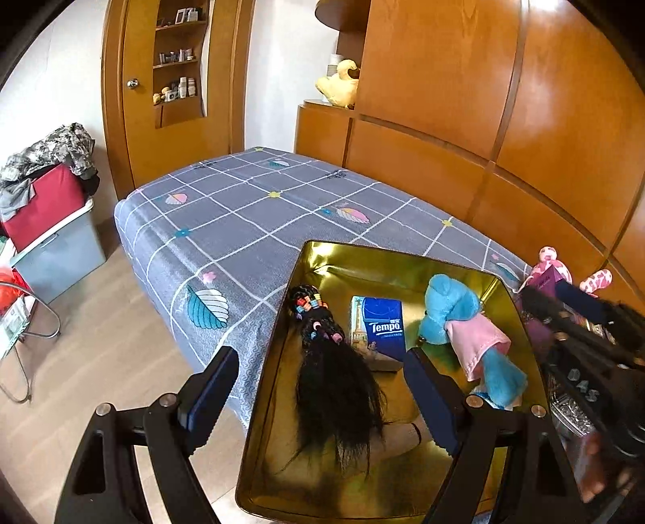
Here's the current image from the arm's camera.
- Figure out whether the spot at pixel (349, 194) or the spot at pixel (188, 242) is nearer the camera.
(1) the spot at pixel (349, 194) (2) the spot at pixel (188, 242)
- (2)
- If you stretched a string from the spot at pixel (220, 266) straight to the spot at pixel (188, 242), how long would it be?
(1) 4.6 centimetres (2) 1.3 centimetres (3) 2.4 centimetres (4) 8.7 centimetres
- (4)
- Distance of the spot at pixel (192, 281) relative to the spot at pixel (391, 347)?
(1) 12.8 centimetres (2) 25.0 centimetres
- (2)
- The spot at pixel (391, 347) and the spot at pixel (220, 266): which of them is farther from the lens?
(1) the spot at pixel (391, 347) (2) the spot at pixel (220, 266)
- (2)
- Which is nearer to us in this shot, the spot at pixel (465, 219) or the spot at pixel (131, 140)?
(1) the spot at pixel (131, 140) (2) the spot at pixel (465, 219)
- (2)
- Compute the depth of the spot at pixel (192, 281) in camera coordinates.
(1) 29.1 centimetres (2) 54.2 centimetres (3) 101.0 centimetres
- (1)
